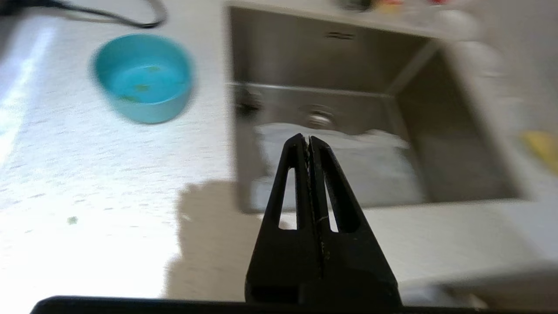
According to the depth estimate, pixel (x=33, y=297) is 25.9 centimeters from the camera.
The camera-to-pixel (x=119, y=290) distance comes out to 27.9 centimeters.
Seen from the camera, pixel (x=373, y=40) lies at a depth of 62.2 centimeters.
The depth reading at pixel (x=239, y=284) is 31.8 centimeters.
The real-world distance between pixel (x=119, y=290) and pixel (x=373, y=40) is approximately 64.2 centimeters.
